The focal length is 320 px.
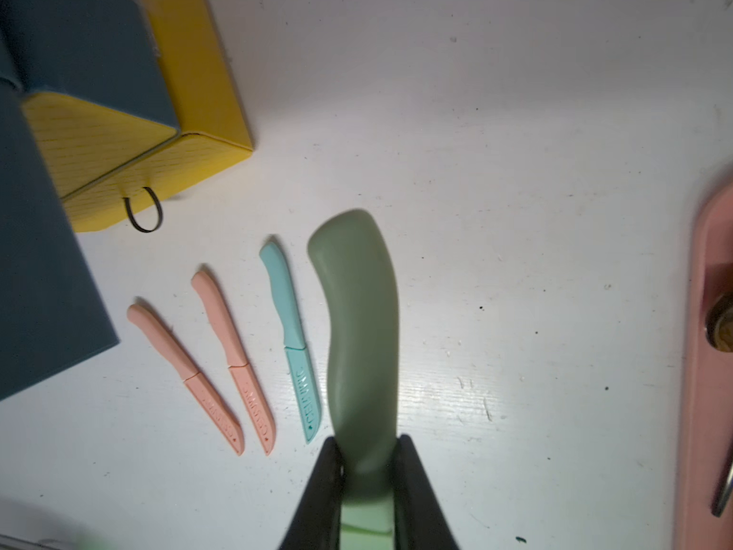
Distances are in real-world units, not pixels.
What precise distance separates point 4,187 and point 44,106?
0.045 metres

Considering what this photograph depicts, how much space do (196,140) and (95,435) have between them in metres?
0.360

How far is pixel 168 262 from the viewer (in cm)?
29.7

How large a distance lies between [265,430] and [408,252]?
20.1 cm

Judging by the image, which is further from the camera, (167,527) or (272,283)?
(167,527)

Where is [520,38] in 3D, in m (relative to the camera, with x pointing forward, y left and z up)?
(0.209, -0.101, 0.144)

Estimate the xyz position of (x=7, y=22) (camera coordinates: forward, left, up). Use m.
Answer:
(0.109, 0.126, 0.083)

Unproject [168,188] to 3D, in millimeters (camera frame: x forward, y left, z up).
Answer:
(261, 164, 67)

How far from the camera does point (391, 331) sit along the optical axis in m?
0.082

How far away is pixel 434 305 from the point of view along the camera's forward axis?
9.78 inches

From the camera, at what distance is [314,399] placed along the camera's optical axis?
28.0cm

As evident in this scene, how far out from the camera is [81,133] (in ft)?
0.490

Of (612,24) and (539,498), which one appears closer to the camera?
(612,24)

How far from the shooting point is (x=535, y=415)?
0.246 m

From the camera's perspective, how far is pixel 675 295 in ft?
0.700

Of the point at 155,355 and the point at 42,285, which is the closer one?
the point at 42,285

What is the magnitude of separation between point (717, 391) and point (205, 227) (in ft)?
1.285

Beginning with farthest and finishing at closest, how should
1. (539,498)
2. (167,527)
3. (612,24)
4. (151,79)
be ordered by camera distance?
(167,527)
(539,498)
(612,24)
(151,79)

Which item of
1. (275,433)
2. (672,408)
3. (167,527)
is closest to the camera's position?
(672,408)

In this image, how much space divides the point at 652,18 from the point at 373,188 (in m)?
0.194

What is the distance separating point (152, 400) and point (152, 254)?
0.145 metres

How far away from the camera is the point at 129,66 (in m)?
0.154

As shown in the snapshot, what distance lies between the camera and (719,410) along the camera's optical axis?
8.41 inches
